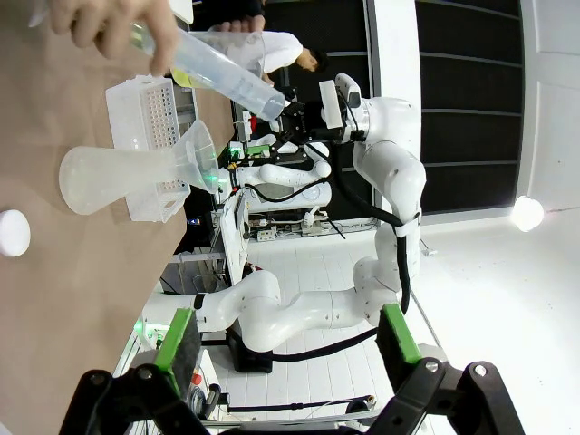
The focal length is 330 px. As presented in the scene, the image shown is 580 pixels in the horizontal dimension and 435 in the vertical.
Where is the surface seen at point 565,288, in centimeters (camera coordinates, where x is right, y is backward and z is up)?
(380.8, -325.8, -89.4)

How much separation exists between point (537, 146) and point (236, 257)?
510.1 cm

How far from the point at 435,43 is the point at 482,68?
91.6 cm

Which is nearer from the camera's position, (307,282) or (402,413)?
(402,413)

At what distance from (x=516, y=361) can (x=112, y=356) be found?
3590 millimetres

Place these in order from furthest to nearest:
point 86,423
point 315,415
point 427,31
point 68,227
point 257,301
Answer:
point 427,31
point 315,415
point 257,301
point 68,227
point 86,423

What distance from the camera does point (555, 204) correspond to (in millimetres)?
3909

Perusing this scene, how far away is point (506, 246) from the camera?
437.1 centimetres

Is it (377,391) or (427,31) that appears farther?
(427,31)

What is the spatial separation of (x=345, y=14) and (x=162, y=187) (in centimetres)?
442.2

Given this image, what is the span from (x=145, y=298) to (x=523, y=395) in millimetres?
3307

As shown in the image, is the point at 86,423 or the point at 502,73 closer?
the point at 86,423

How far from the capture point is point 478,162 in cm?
478.4

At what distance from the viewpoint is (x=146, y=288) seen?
0.643m

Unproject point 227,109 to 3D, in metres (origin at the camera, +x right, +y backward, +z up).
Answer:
(-0.473, -2.454, 0.900)

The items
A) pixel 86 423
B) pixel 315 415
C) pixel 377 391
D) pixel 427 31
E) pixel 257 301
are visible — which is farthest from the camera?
pixel 427 31

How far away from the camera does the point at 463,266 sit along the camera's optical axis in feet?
13.507

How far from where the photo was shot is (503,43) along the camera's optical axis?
388.5 cm

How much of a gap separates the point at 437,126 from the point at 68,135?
506.1cm

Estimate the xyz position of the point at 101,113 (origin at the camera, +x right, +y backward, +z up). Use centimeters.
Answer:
(-33.4, -50.2, 19.7)

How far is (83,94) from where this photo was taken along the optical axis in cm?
43.7

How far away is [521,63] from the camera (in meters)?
4.012

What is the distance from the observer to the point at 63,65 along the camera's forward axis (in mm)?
371
